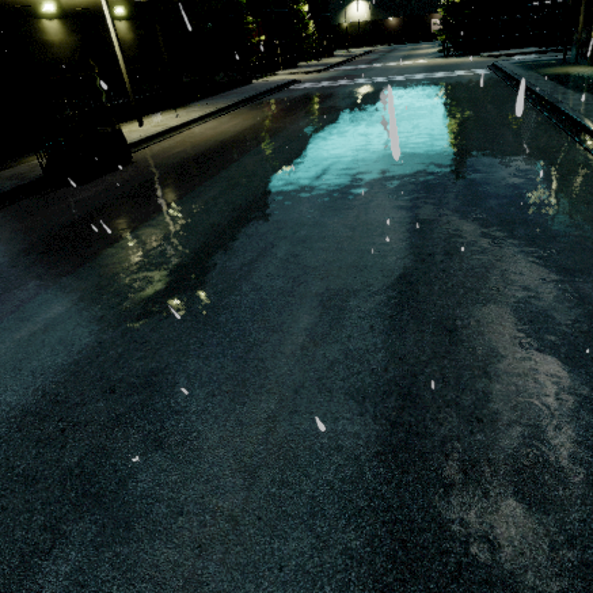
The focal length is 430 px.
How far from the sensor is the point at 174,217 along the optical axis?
954cm

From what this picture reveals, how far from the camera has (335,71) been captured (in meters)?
40.7

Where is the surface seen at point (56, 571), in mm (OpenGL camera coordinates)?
(-1646, -1897, -3451)

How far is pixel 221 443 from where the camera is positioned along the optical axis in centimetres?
414

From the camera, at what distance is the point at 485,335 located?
15.6 ft

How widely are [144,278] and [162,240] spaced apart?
1505 millimetres

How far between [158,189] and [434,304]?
875 centimetres

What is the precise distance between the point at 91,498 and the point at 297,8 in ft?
219

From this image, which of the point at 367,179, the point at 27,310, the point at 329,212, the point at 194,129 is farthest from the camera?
the point at 194,129

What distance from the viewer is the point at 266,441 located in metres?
4.06

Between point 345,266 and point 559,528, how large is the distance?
4296 mm

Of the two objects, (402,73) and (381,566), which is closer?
(381,566)

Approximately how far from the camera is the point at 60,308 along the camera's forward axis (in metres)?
6.78

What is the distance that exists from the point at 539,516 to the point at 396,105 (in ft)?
63.6

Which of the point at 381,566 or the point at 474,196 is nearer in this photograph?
the point at 381,566

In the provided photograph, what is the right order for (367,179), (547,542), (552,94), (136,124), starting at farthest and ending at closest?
(136,124), (552,94), (367,179), (547,542)

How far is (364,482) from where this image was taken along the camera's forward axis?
11.6ft

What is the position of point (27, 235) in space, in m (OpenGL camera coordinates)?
(-5.60, 1.37, -9.79)

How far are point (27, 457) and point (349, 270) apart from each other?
4.24 metres

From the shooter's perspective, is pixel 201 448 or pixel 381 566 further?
pixel 201 448

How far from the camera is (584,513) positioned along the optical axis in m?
3.02

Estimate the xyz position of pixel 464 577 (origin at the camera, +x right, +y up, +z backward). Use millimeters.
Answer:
(1096, -1781, -2862)

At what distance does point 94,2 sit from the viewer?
19.6 metres
